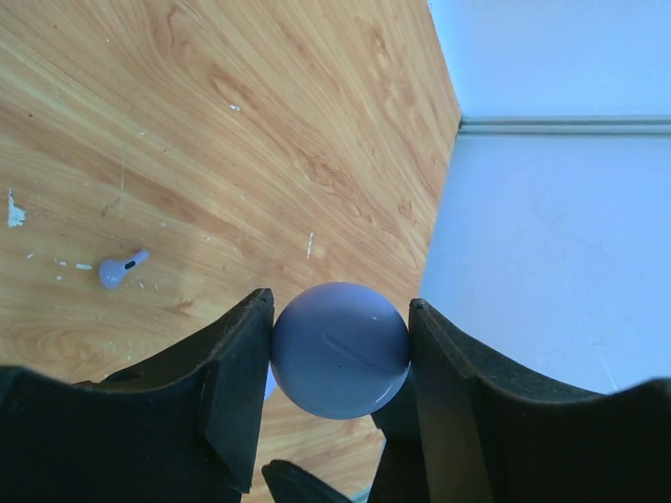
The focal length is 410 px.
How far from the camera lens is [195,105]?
0.269m

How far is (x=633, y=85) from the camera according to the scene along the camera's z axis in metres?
0.676

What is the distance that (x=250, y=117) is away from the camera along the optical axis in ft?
1.033

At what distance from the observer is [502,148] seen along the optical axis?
86.0cm

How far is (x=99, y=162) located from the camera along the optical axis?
22.0cm

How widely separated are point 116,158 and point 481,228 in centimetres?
72.5

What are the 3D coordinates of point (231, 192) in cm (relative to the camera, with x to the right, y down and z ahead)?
(-8.4, -4.8, 30.9)

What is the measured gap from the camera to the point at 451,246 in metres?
0.843

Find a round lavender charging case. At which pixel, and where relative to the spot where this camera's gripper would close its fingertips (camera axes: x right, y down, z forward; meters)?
(340,351), offset (0.000, 0.012, -0.018)

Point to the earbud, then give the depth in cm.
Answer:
(120, 270), 22.8 cm

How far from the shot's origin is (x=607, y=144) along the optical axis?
2.530 ft

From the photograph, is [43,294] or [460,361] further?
[43,294]

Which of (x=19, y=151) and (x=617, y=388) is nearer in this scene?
(x=19, y=151)

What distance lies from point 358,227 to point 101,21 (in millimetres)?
333

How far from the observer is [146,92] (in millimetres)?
238

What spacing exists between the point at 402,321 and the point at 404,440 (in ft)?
0.348

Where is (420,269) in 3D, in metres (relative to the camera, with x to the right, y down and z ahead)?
(0.141, 0.026, 0.735)

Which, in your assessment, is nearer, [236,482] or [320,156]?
[236,482]

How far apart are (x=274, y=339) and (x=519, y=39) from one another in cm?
70.3
